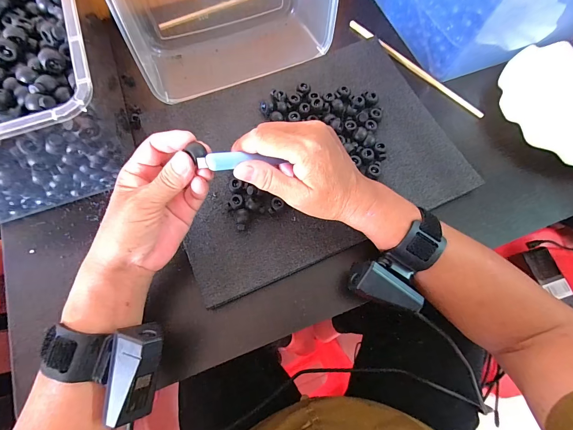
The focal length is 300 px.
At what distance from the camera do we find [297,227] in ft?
1.065

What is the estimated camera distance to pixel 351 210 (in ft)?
0.866

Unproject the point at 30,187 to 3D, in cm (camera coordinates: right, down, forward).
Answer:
(-24.5, -2.7, 28.5)

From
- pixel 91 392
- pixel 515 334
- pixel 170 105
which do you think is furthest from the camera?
pixel 170 105

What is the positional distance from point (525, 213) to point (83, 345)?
0.471 meters

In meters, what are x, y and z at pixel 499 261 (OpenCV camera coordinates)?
(0.201, 0.044, 0.282)

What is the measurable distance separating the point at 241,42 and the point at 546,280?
67.2 centimetres

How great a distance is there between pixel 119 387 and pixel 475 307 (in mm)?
304

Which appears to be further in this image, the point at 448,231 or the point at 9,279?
the point at 9,279

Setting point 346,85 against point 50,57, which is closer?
point 50,57

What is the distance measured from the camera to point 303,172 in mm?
244

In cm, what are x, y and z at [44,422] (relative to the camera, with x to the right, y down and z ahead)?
(-17.4, 15.0, 21.4)

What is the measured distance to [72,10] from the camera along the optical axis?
0.241m

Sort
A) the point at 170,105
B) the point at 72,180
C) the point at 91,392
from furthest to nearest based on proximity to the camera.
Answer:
the point at 170,105
the point at 72,180
the point at 91,392

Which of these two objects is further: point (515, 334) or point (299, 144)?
point (515, 334)

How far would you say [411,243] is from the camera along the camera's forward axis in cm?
26.7

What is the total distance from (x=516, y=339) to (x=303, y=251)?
208 mm

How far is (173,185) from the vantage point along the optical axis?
234 millimetres

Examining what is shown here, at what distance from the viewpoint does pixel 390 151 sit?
0.359 metres

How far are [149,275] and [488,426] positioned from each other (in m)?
0.652

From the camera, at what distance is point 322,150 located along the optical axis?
9.46 inches

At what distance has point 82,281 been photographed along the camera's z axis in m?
0.235

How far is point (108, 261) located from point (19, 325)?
16.0 centimetres
